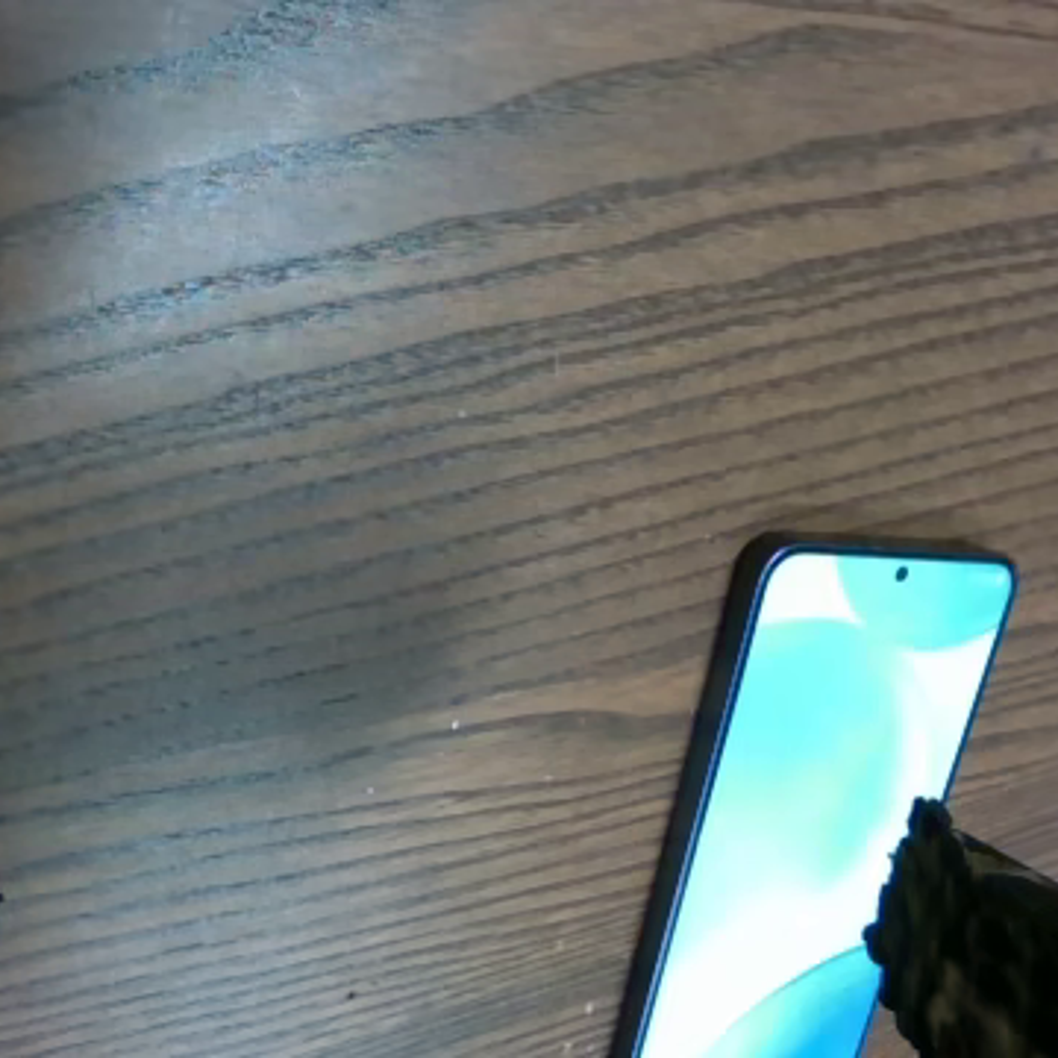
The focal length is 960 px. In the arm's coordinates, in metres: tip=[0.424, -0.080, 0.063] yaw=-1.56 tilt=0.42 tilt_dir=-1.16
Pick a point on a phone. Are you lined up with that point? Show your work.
Phone: at (865, 618)
Where the gripper would land: (275, 618)
Gap right in the image ≈ 0.123 m
Gap up in the image ≈ -0.014 m
Image right, in the arm's axes = (cos(yaw), sin(yaw)) = (cos(-1.56), sin(-1.56)) = (0.011, -1.000)
Image up, in the arm's axes = (-sin(yaw), cos(yaw)) = (1.000, 0.011)
Move = gap right × image right + gap up × image up = 0.123 × (0.011, -1.000) + (-0.014) × (1.000, 0.011) = (-0.013, -0.123) m
Target = tip + move = (0.424, -0.080) + (-0.013, -0.123) = (0.411, -0.203) m
Distance to move = √((-0.013)² + (-0.123)²) = 0.124 m
Lined up (within 0.02 m)? 0.124 ≥ 0.02, so no
